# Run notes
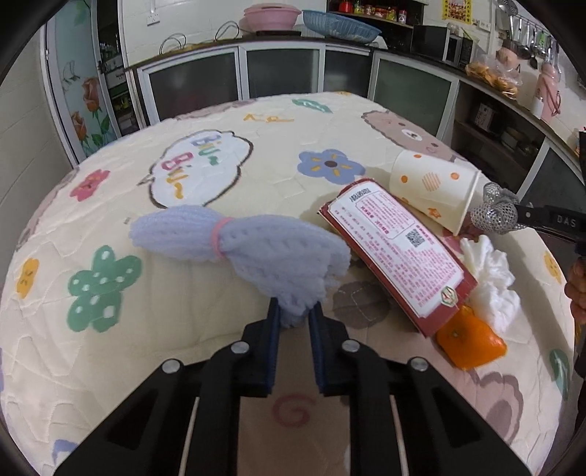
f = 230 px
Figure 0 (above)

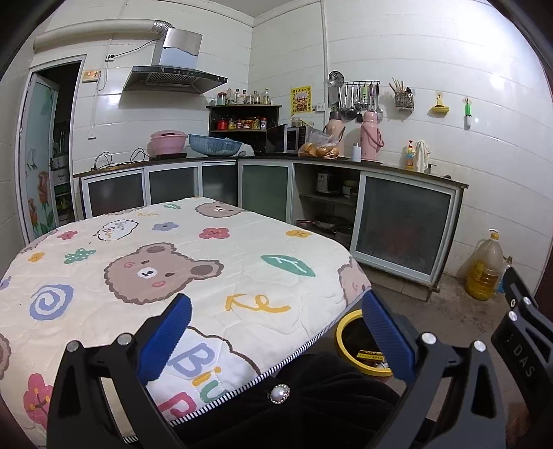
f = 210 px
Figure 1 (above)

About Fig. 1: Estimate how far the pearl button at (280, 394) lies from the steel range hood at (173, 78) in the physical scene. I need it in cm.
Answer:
220.6 cm
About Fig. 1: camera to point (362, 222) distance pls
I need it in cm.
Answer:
128.8 cm
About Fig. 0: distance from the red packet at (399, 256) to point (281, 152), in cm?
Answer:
20.5 cm
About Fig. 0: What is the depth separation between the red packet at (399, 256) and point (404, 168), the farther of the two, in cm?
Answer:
5.6 cm
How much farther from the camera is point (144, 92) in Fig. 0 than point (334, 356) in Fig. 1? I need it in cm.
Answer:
45.4 cm
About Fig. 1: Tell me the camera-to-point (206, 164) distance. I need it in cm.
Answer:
167.7 cm
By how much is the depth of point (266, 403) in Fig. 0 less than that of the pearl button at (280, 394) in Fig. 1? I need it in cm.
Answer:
6.2 cm
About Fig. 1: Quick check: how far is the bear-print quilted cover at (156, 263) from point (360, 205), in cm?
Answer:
119.7 cm
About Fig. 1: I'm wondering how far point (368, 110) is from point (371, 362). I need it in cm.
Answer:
183.2 cm
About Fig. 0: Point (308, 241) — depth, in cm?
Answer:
10.7 cm
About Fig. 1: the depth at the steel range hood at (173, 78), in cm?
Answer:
136.9 cm
